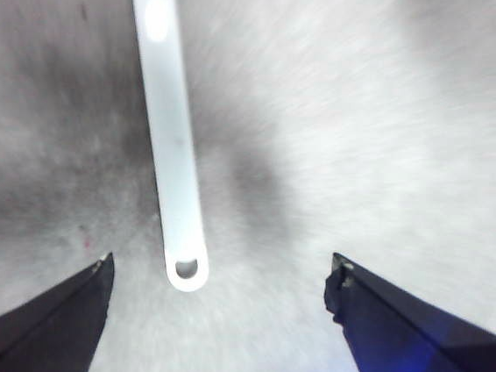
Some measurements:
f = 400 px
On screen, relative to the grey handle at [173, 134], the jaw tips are lower.
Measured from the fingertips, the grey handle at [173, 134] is 7.7 cm away.
